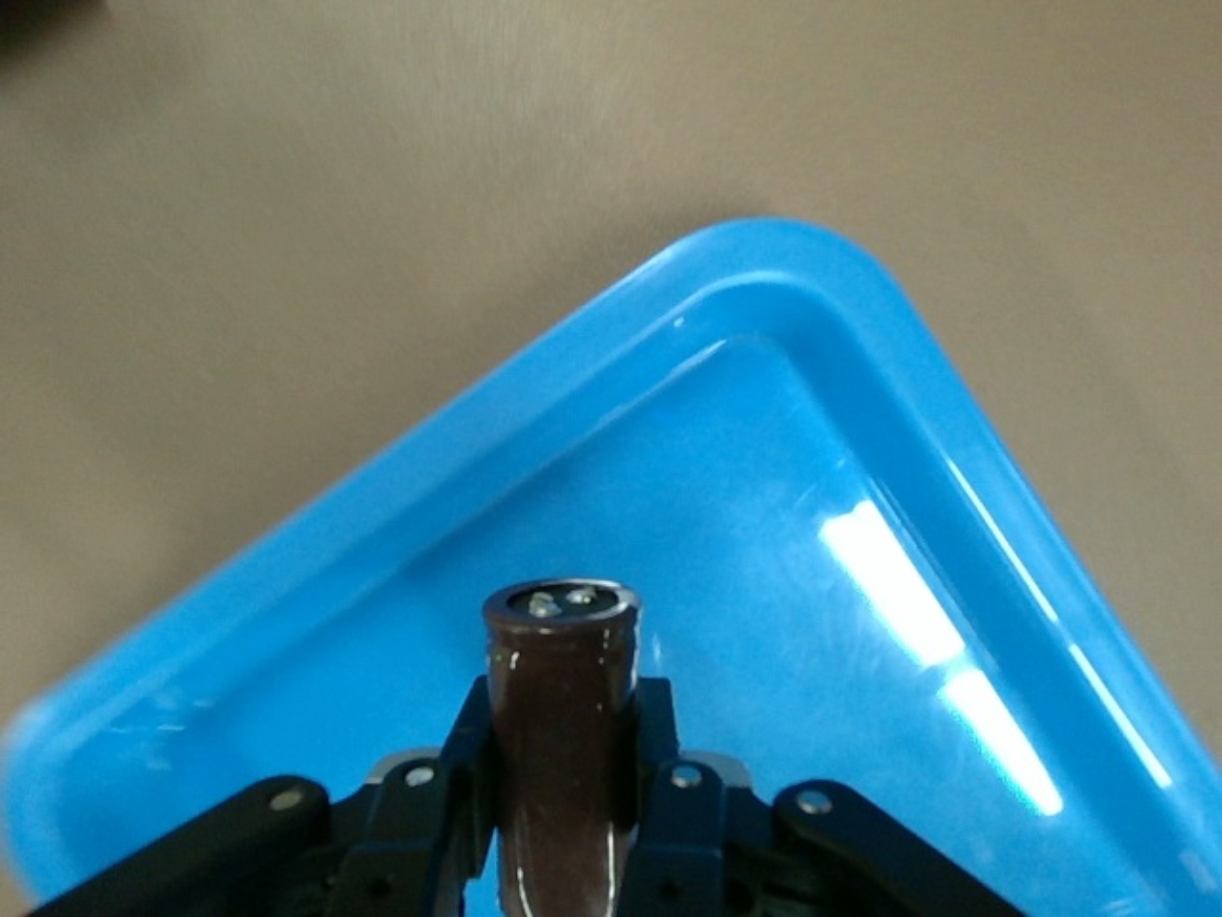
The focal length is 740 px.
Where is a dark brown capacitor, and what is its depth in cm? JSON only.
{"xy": [562, 635], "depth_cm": 12.7}
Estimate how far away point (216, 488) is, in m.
0.207
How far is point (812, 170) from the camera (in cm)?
18.5
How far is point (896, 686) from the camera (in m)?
0.195
